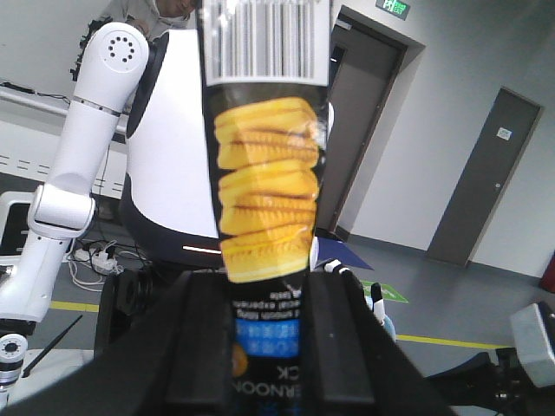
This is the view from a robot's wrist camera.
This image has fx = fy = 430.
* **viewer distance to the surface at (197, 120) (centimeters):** 72
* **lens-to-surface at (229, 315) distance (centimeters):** 10
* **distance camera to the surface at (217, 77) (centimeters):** 9
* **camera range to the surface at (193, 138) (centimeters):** 72
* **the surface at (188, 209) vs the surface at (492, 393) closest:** surface at (492, 393)
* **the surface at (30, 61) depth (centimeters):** 291
